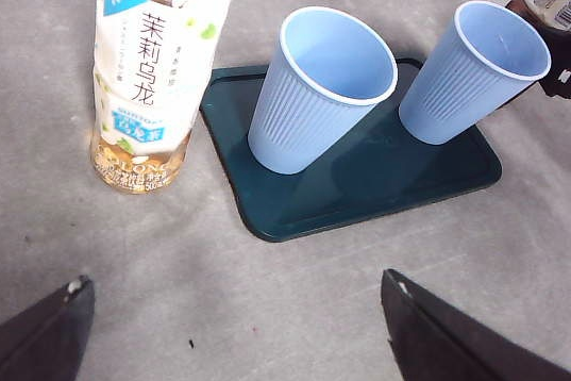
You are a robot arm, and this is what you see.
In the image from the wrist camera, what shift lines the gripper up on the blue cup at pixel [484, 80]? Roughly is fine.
Right 8 inches, up 0 inches.
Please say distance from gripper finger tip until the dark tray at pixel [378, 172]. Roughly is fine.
13 inches.
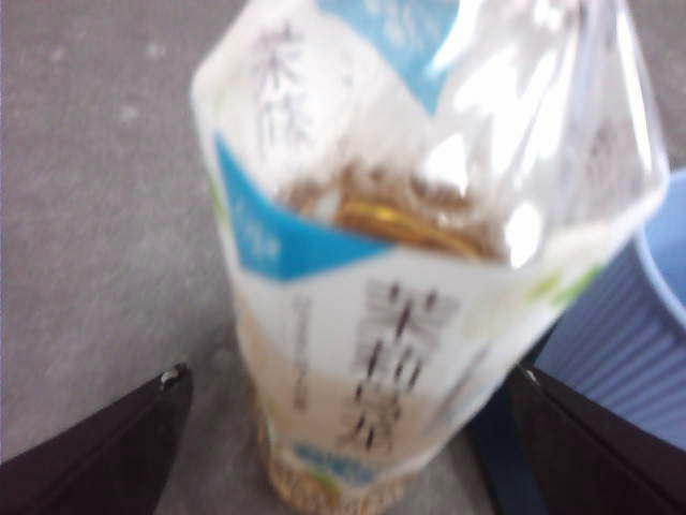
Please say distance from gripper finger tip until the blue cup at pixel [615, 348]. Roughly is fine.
3 inches.
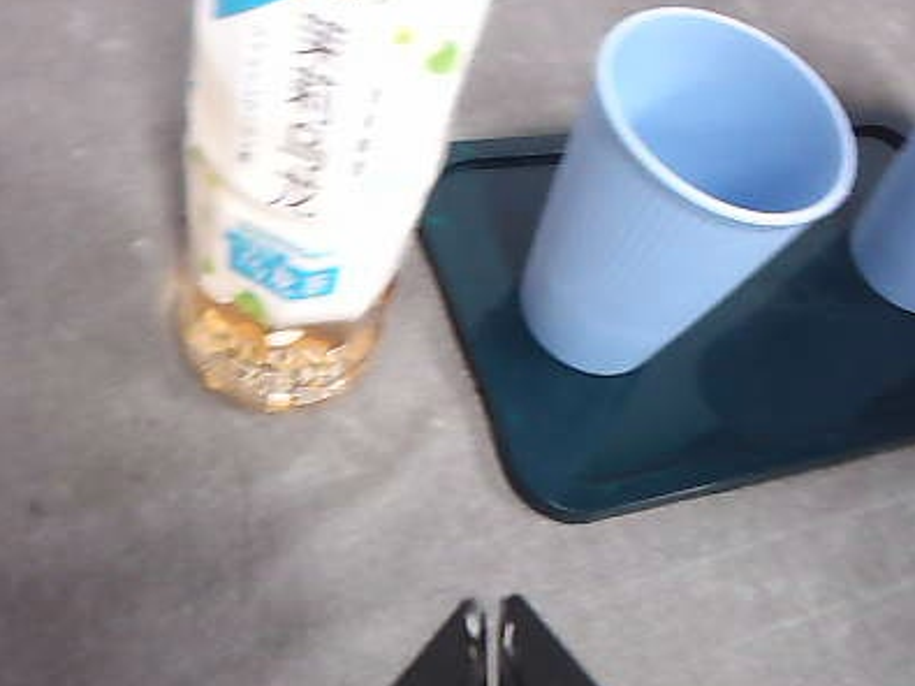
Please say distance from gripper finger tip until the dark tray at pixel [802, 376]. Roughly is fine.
13 inches.
